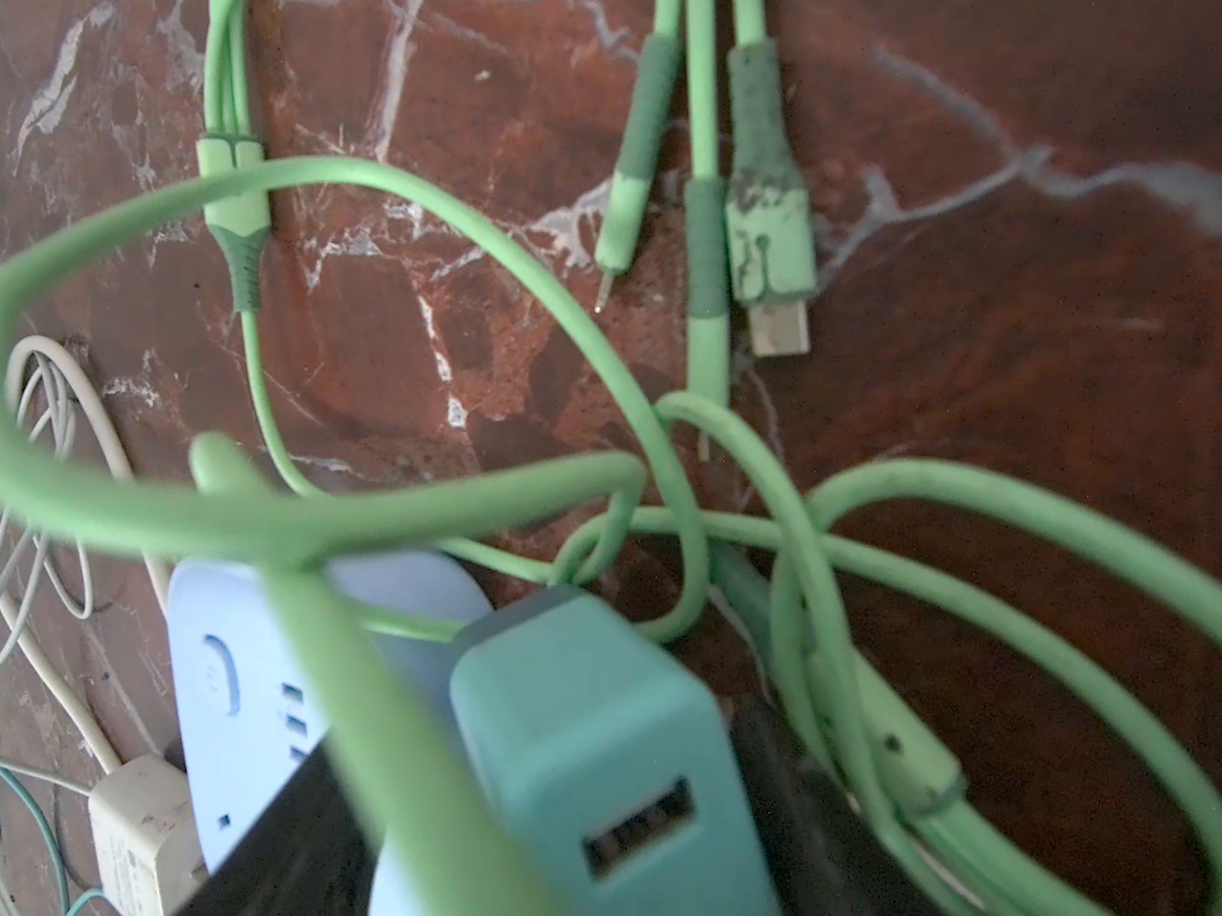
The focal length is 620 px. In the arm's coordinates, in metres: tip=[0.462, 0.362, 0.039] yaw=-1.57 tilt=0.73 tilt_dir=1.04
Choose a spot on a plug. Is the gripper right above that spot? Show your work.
Plug: at (769, 230)
Going straight down, the gripper lands at: (623, 652)
Offset right in the image ≈ 0.026 m
Offset up in the image ≈ 0.069 m
Image right, in the arm's axes = (cos(yaw), sin(yaw)) = (cos(-1.57), sin(-1.57)) = (0.001, -1.000)
Image up, in the arm's axes = (-sin(yaw), cos(yaw)) = (1.000, 0.001)
Move = offset right * image right + offset up * image up = 0.026 * (0.001, -1.000) + 0.069 * (1.000, 0.001) = (0.069, -0.026) m
Target = tip + move = (0.462, 0.362) + (0.069, -0.026) = (0.531, 0.336) m
Distance to move = sqrt(0.069^2 + (-0.026)^2) = 0.074 m
Lined up (within 0.02 m)? 0.074 >= 0.02, so no
